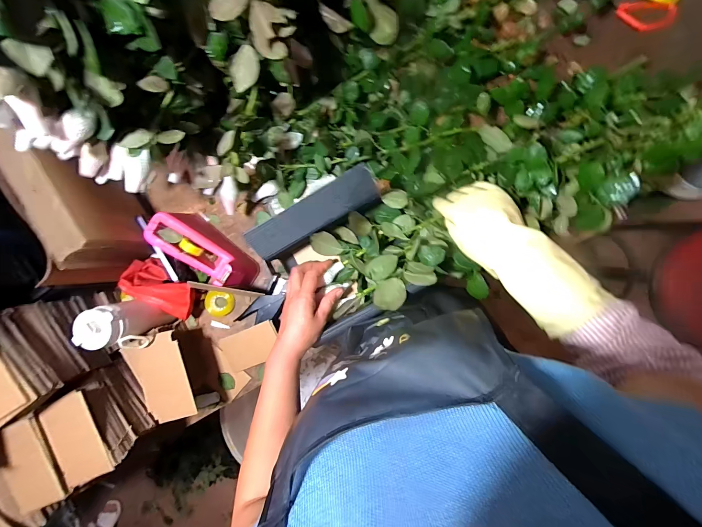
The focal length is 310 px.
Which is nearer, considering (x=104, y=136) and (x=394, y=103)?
(x=104, y=136)

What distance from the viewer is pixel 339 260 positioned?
54.5 centimetres

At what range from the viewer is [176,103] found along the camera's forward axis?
468 mm

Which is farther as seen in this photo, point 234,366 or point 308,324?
point 234,366

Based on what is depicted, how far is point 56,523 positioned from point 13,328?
210.7cm

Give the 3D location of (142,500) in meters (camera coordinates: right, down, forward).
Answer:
(-1.140, 1.292, 1.699)

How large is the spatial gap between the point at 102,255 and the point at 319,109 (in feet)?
1.553

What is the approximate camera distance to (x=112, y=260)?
22.89 inches

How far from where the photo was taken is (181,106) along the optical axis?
0.476m

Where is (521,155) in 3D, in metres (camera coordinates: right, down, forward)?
(0.264, -0.168, 0.484)

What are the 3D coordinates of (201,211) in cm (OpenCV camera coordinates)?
(-33.1, -11.6, 68.6)

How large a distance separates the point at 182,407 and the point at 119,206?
0.405 m

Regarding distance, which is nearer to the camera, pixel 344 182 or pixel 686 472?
pixel 686 472

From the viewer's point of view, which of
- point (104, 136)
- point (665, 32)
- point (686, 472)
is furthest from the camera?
point (665, 32)

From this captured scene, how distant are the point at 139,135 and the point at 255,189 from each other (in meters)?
0.223

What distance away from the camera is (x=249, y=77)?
0.441 meters

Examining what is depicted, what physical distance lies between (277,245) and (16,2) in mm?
358

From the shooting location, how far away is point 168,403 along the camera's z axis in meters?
0.609

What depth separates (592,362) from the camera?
0.364 metres

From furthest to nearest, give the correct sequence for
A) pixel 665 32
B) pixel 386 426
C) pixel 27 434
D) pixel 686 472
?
pixel 665 32 → pixel 27 434 → pixel 386 426 → pixel 686 472

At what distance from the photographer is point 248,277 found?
0.691 m

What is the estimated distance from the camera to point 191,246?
24.32 inches

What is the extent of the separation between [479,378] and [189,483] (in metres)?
1.970
